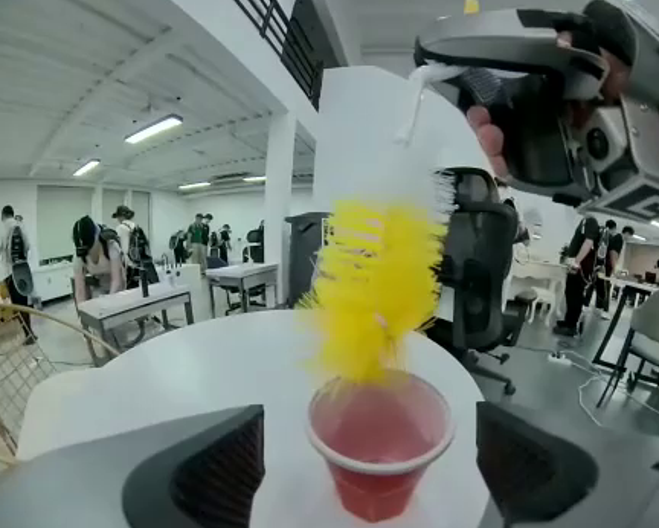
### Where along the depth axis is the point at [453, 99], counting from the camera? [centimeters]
about 13.1 centimeters

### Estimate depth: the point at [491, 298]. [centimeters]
about 82.2 centimeters

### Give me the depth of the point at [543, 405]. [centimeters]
about 80.5 centimeters

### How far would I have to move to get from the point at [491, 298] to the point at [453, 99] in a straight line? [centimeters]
about 95.7 centimeters

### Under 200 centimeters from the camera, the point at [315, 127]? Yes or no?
no

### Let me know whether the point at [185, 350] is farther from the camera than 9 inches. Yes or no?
yes

